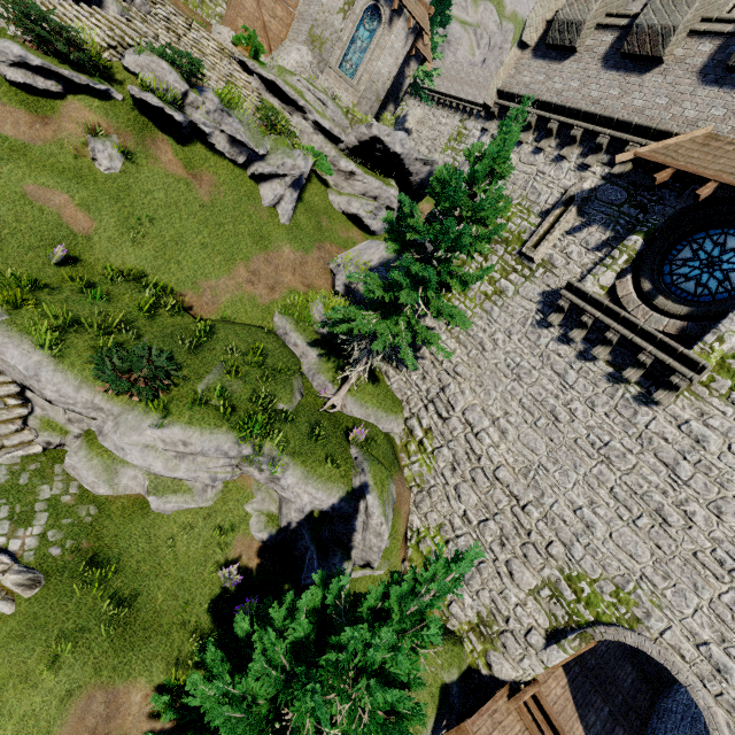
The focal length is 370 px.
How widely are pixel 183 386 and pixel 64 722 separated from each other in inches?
283

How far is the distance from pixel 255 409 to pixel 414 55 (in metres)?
28.6

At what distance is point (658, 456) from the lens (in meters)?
9.44

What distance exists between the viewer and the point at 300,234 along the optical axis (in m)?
18.9

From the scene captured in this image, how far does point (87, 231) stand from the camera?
12258 mm

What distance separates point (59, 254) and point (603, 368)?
16647 millimetres

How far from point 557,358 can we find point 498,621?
8.28 meters

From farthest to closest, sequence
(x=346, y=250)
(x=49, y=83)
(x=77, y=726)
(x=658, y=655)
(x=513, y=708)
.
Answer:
1. (x=346, y=250)
2. (x=49, y=83)
3. (x=513, y=708)
4. (x=658, y=655)
5. (x=77, y=726)

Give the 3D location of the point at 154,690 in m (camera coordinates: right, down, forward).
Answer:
(-4.60, 6.98, 7.93)

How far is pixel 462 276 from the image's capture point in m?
11.3

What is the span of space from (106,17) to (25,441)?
17.1 m

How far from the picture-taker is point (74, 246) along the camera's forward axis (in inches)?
472

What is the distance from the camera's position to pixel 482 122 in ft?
104

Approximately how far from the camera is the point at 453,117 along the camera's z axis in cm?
3416

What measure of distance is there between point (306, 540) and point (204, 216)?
1313 centimetres

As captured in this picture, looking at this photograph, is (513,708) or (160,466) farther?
(513,708)

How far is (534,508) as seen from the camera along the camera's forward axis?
11.4m

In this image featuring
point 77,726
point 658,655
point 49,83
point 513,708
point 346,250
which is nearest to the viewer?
point 77,726

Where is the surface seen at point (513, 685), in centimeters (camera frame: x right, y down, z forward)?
(430, 934, 1080)

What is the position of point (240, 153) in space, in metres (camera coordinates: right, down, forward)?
(-5.61, -9.46, 16.23)

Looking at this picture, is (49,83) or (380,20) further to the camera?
(380,20)

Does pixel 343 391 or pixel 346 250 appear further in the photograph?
pixel 346 250

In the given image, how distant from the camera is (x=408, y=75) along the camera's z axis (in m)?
27.3
